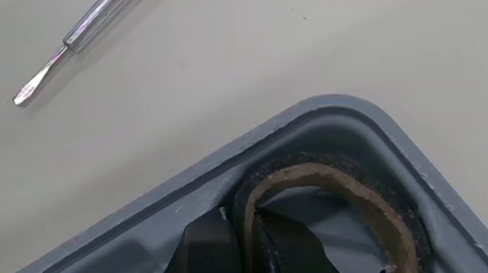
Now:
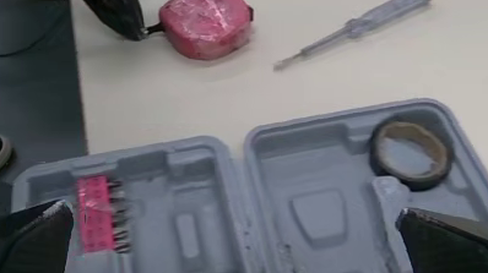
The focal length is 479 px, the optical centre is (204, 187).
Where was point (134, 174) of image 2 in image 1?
out of view
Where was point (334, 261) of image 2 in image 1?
out of view
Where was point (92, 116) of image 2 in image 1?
out of view
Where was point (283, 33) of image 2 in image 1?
[32, 15]
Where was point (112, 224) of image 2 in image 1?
out of view
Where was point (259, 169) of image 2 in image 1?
out of view
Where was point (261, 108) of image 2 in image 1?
[3, 213]
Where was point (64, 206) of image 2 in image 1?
on the gripper
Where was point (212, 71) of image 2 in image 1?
out of view
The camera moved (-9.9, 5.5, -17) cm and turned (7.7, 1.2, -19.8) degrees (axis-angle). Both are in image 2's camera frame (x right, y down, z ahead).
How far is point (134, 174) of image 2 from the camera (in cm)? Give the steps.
Match in image 1: out of view, so can't triangulate
Depth by eye ≈ 27.2 cm
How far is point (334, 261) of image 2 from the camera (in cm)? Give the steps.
Match in image 1: out of view, so can't triangulate
Depth by eye ≈ 24.3 cm
